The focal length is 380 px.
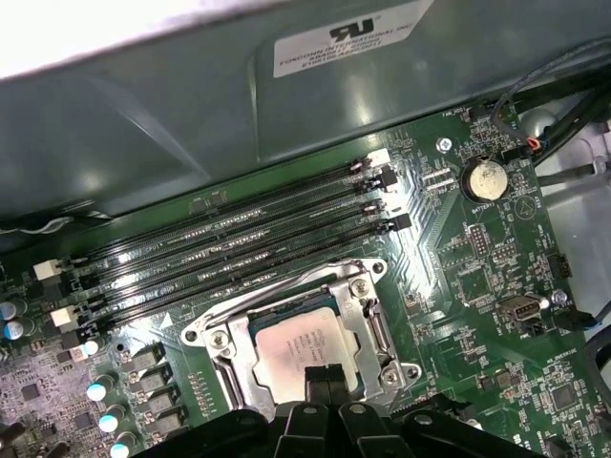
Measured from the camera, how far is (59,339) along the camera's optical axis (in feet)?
0.556

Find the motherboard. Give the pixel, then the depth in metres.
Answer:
(496, 354), 0.194 metres

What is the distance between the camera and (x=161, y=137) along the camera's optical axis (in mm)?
93

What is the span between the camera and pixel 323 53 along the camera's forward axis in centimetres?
7.4

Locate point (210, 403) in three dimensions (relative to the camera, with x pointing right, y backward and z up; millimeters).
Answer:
(-44, -178, -80)

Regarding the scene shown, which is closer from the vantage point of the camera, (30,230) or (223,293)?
(30,230)

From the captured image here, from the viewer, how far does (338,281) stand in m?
0.178

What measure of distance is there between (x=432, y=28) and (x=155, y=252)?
143 mm

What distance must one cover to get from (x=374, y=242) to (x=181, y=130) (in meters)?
0.117

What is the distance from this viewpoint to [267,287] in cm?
17.8

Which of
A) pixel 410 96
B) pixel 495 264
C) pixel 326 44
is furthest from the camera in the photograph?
pixel 495 264

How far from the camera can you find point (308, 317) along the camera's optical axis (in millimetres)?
174

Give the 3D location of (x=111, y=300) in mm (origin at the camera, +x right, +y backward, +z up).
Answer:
(-86, -169, -30)

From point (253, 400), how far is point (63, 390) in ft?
0.283

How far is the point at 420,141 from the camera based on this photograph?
0.615 ft

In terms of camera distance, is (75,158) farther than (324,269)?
No

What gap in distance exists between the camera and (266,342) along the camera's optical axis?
17.2 centimetres

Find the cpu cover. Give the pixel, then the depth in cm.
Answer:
(287, 303), 17.7 cm

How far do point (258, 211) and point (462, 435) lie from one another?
120 millimetres
